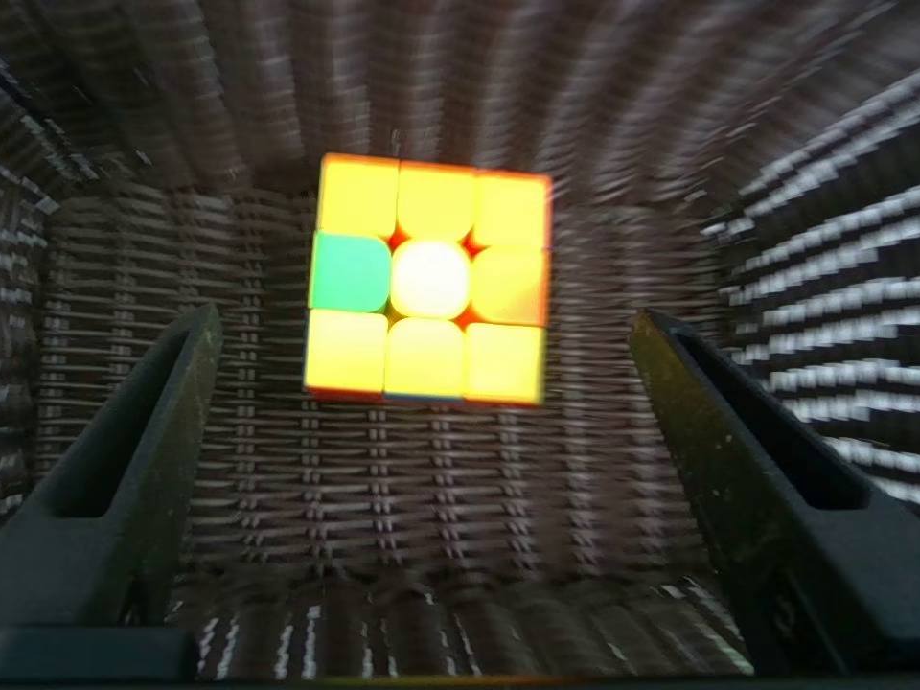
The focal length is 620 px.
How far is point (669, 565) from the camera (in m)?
0.199
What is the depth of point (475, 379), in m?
0.139
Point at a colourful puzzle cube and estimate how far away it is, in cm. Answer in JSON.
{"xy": [430, 262], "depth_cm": 14.1}
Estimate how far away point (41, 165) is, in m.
0.191
